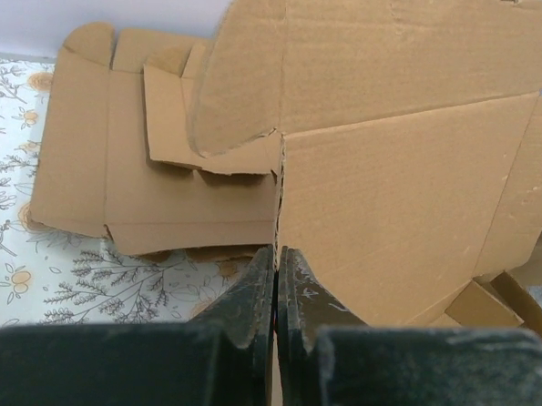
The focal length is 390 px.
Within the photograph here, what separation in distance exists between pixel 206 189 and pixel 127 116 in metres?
0.139

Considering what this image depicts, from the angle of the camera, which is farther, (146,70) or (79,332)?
(146,70)

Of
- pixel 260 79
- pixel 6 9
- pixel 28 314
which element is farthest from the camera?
pixel 6 9

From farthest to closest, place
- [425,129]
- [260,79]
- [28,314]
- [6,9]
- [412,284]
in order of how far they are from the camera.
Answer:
1. [6,9]
2. [28,314]
3. [412,284]
4. [425,129]
5. [260,79]

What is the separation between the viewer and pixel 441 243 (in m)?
0.264

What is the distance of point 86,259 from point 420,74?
30.4 centimetres

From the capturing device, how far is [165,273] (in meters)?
0.357

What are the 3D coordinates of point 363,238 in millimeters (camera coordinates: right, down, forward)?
(49, 19, 204)

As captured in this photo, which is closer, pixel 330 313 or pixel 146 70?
pixel 330 313

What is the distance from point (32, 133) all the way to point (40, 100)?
5.7cm

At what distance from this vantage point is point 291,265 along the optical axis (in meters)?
0.118

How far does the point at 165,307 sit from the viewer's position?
0.336 metres

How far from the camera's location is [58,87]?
44.2 centimetres

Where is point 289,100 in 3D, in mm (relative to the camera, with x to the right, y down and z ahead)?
(7, -36, 139)

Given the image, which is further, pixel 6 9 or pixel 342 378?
pixel 6 9

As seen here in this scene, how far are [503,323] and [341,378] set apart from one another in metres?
0.385

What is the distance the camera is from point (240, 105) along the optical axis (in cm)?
12.7

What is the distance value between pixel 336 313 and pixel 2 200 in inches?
14.89

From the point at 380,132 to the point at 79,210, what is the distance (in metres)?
0.289

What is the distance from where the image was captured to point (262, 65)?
0.126 meters

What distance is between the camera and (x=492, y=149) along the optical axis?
0.806ft

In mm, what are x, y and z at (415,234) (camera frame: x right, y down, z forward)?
(89, 19, 236)

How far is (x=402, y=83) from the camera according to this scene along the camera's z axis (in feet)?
0.559
